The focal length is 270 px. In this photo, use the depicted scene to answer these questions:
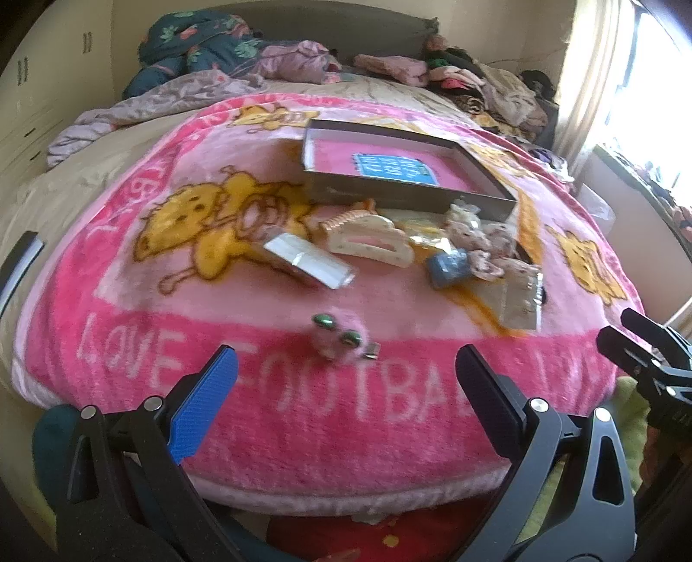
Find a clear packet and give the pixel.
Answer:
(309,262)

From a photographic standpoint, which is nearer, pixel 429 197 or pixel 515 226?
pixel 429 197

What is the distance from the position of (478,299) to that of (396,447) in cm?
16.1

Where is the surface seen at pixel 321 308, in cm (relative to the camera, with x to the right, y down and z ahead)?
(-2.0, 2.5, 21.1)

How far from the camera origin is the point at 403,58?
1307 mm

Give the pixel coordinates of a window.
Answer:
[640, 87]

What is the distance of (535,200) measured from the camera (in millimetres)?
441

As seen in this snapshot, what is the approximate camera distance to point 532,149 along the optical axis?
118.5 centimetres

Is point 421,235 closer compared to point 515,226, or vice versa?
point 421,235

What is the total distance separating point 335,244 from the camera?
235 millimetres

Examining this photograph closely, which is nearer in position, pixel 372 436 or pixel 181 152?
pixel 372 436

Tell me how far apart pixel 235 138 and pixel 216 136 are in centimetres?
4.7

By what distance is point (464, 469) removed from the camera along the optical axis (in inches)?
6.10

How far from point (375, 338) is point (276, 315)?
79 millimetres

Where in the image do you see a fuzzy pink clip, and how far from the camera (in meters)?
(340, 340), 0.170 meters

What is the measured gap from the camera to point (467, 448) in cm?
16.1

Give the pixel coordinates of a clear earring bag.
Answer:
[519, 298]

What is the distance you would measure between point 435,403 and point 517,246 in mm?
204

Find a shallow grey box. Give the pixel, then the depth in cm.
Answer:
(407, 197), 30.0 cm

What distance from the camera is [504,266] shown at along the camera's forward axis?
23.4cm

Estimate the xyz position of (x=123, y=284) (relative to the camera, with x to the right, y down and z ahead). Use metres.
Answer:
(-0.218, 0.008, 0.195)

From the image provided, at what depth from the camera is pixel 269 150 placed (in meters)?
0.38
